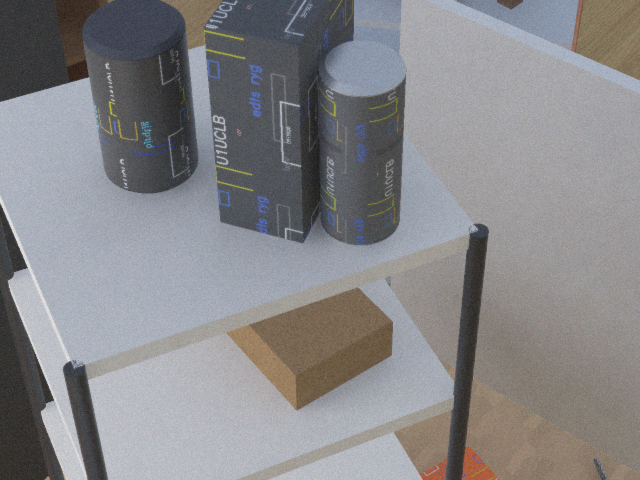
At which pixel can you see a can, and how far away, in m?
(361,141), 0.832 m

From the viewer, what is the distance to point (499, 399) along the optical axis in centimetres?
148.8

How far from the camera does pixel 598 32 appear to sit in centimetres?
331.2

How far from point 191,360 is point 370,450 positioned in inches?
8.99

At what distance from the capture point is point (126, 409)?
1027 millimetres

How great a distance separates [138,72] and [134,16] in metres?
0.042

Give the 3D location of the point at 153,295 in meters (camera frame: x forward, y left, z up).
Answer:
(0.872, 0.106, -0.035)

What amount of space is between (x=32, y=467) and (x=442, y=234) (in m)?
1.290

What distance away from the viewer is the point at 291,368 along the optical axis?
100.0 centimetres

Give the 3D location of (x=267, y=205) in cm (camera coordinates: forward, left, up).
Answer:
(89.0, 3.4, 2.2)

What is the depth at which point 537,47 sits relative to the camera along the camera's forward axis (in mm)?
1512

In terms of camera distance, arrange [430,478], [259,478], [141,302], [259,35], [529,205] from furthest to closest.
[529,205] → [430,478] → [259,478] → [141,302] → [259,35]

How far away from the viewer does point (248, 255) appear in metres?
0.897

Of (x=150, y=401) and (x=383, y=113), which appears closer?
(x=383, y=113)

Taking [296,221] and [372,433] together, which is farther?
[372,433]

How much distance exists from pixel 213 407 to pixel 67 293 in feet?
0.643

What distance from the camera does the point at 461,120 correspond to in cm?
165.5

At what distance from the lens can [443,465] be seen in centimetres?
133.8
